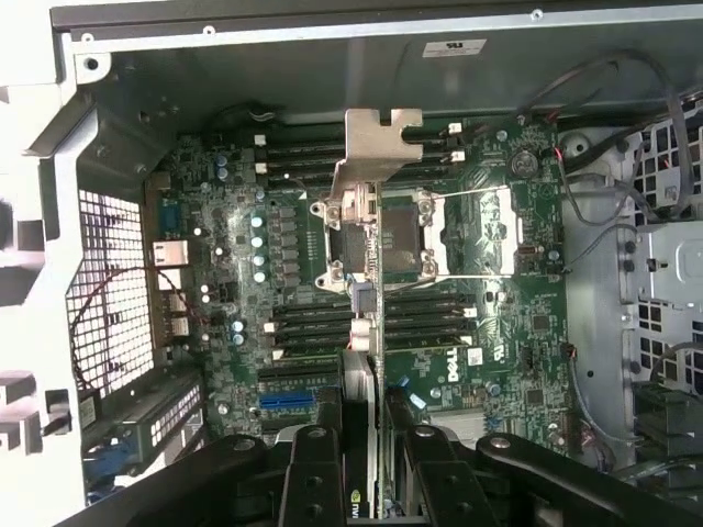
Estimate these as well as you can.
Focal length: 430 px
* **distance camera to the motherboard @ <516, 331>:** 34 cm
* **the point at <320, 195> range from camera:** 33 cm
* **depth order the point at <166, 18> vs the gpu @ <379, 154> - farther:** The point at <166, 18>
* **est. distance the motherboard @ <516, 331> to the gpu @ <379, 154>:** 26 cm
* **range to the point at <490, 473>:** 10 cm
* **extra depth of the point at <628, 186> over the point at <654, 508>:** 25 cm
